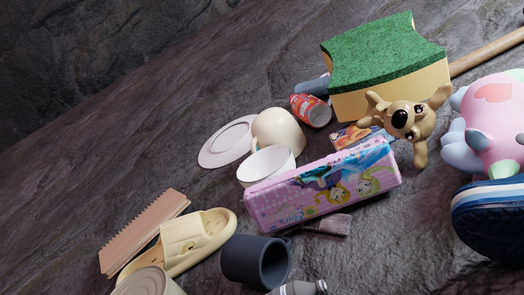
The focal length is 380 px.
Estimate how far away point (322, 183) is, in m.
0.559
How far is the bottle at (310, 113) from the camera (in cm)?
84.3
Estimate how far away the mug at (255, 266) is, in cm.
56.2
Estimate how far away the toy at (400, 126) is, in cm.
57.5
